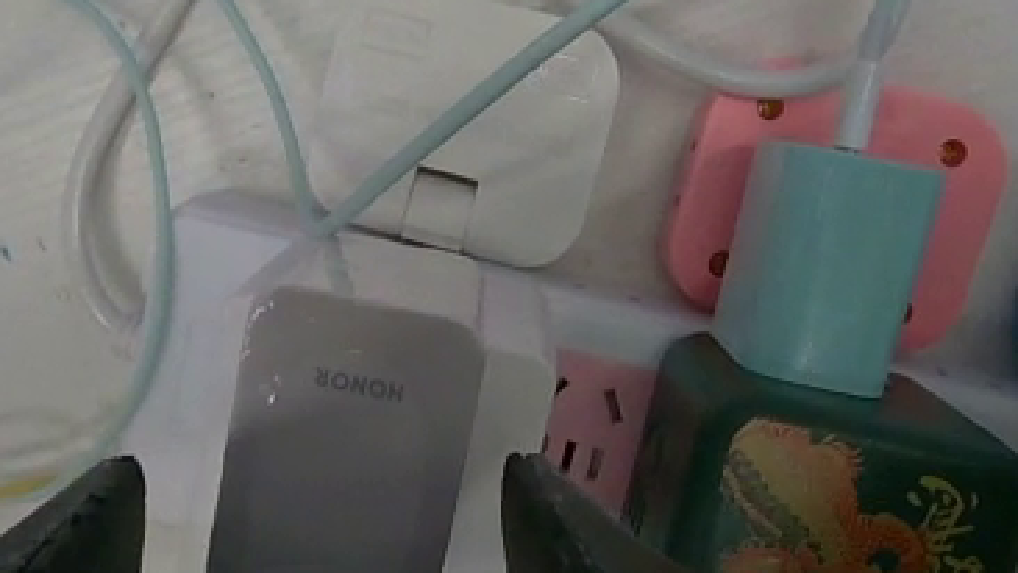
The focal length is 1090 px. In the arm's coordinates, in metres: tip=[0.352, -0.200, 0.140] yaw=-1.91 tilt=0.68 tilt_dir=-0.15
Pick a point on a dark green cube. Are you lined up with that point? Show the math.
Dark green cube: at (863, 518)
Spot straight below the gripper: (332, 457)
Error right in the picture ≈ 0.084 m
Error up in the picture ≈ -0.020 m
Picture right, in the arm's axes = (cos(yaw), sin(yaw)) = (cos(-1.91), sin(-1.91)) = (-0.333, -0.943)
Picture up, in the arm's axes = (-sin(yaw), cos(yaw)) = (0.943, -0.333)
Move = error right * picture right + error up * picture up = 0.084 * (-0.333, -0.943) + (-0.020) * (0.943, -0.333) = (-0.047, -0.073) m
New position = tip + move = (0.352, -0.200) + (-0.047, -0.073) = (0.305, -0.273) m
Distance to move = sqrt((-0.047)^2 + (-0.073)^2) = 0.087 m
Lined up (within 0.02 m)? 0.087 >= 0.02, so no
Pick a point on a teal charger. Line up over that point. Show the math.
Teal charger: at (833, 223)
Spot straight below the gripper: (332, 457)
Error right in the picture ≈ 0.080 m
Error up in the picture ≈ 0.028 m
Picture right, in the arm's axes = (cos(yaw), sin(yaw)) = (cos(-1.91), sin(-1.91)) = (-0.333, -0.943)
Picture up, in the arm's axes = (-sin(yaw), cos(yaw)) = (0.943, -0.333)
Move = error right * picture right + error up * picture up = 0.080 * (-0.333, -0.943) + 0.028 * (0.943, -0.333) = (0.000, -0.085) m
New position = tip + move = (0.352, -0.200) + (0.000, -0.085) = (0.352, -0.285) m
Distance to move = sqrt(0.000^2 + (-0.085)^2) = 0.085 m
Already lined up (within 0.02 m)? 0.085 >= 0.02, so no
